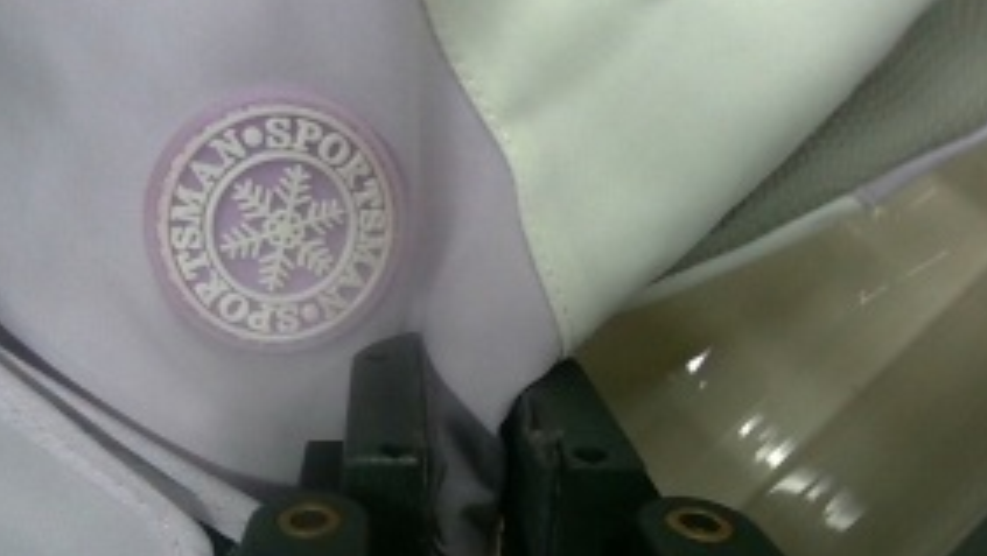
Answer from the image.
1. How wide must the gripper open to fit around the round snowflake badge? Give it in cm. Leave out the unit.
2.9
